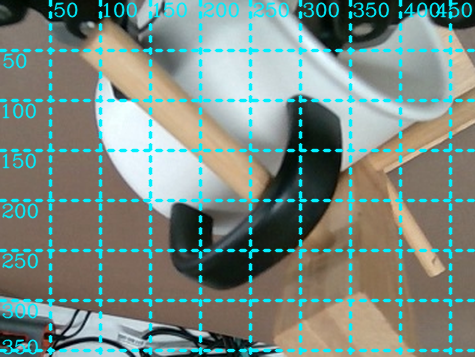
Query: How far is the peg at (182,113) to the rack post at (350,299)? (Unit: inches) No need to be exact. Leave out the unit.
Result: 2
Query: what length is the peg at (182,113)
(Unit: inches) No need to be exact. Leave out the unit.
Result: 2
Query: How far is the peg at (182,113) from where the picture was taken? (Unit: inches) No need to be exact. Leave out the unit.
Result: 4
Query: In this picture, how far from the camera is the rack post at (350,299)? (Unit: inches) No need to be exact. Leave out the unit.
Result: 4
